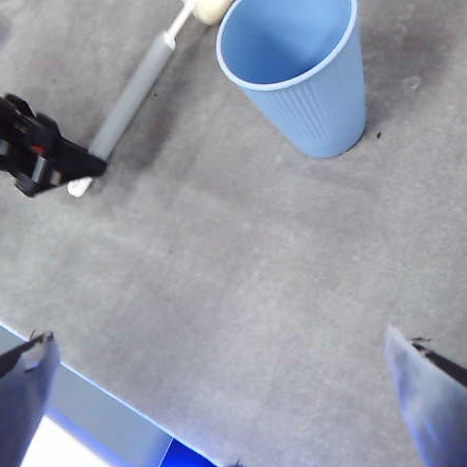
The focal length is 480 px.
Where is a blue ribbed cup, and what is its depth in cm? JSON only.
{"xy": [290, 52], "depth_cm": 32.7}
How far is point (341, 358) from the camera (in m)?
0.307
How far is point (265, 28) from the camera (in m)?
0.308
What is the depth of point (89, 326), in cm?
39.8
